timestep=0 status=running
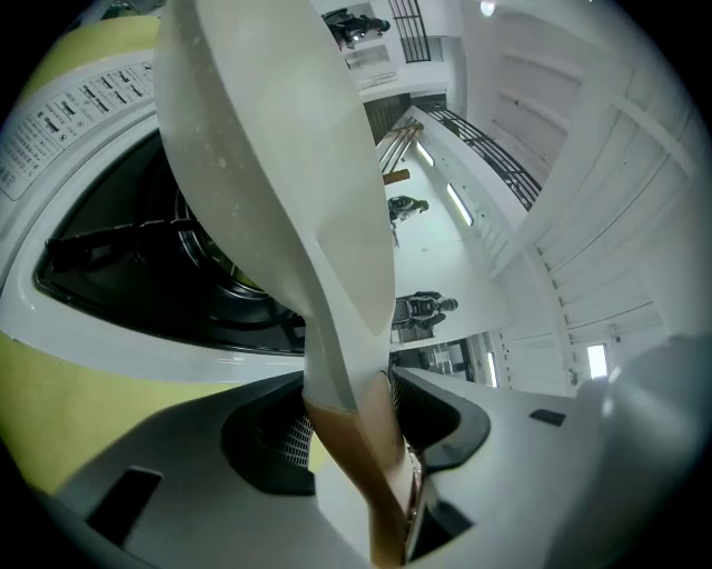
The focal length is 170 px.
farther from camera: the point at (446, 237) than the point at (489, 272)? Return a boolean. true
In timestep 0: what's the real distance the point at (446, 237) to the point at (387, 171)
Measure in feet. 5.9 ft
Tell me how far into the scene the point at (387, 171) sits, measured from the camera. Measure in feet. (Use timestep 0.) 9.5 ft
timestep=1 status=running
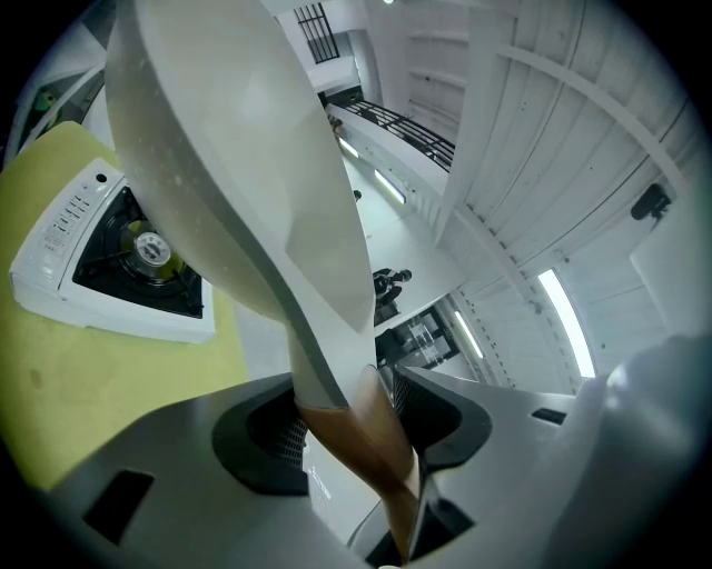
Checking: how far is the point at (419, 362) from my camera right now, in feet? 16.4 ft
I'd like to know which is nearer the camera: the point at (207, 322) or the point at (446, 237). the point at (207, 322)
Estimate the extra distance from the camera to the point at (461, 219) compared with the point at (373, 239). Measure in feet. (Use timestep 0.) 9.9 ft
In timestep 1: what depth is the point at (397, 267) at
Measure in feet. 10.9 ft
